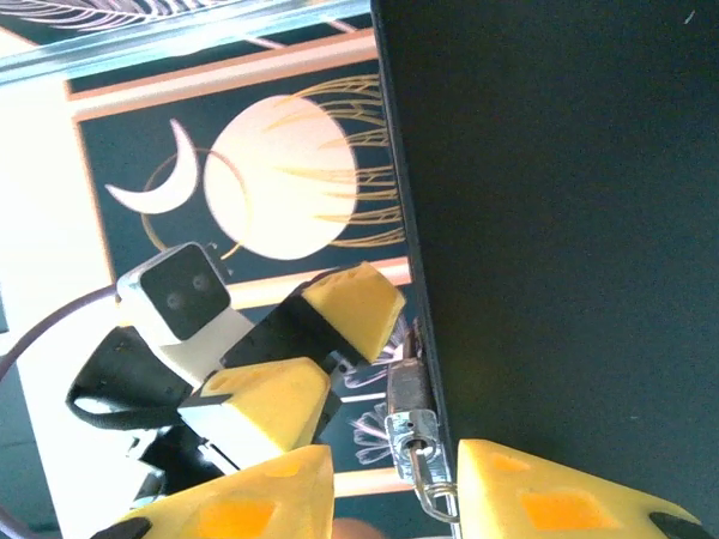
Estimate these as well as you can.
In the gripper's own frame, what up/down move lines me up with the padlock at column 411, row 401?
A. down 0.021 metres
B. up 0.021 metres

A. down 0.021 metres

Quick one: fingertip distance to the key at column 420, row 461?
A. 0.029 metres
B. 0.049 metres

B. 0.049 metres

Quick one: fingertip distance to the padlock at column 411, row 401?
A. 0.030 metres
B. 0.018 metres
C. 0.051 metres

C. 0.051 metres

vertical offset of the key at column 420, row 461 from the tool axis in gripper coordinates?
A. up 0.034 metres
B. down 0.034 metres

B. down 0.034 metres

